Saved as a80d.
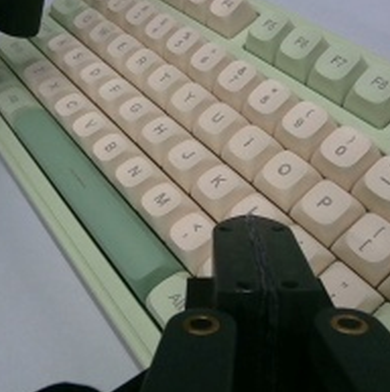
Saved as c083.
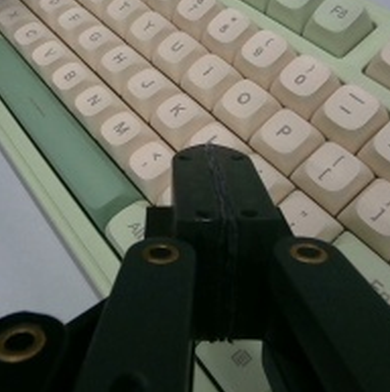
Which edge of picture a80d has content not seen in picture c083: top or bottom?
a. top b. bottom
a
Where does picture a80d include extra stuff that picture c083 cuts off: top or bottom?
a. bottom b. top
b
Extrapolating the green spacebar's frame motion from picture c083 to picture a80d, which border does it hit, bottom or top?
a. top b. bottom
b
